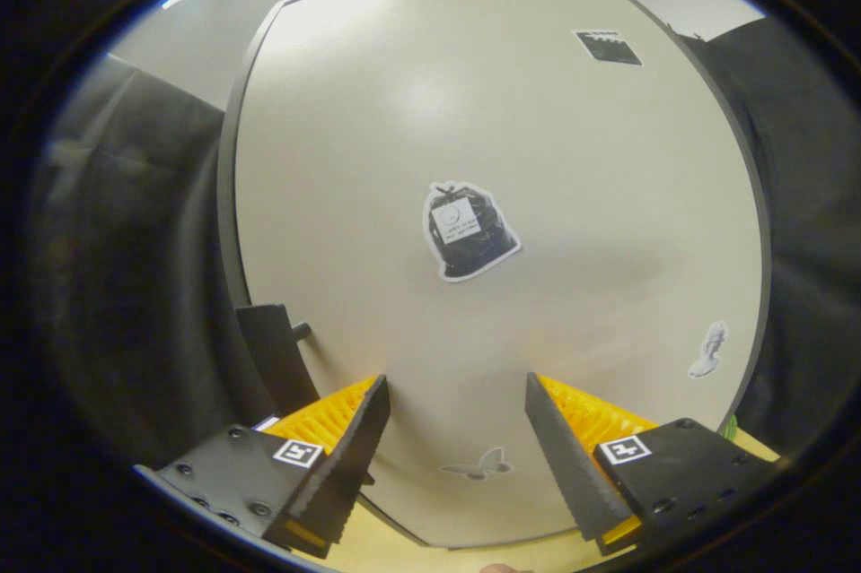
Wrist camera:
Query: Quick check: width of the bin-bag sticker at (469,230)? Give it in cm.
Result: Around 3.6 centimeters across.
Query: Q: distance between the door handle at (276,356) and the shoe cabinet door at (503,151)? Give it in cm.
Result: Roughly 14.4 centimeters.
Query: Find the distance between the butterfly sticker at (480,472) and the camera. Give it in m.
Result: 0.138 meters from the camera.
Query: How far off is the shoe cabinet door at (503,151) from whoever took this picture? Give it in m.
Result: 0.127 meters, roughly.
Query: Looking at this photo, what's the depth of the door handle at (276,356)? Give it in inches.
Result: About 3.8 inches.
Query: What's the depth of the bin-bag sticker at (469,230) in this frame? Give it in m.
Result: Somewhere near 0.129 meters.
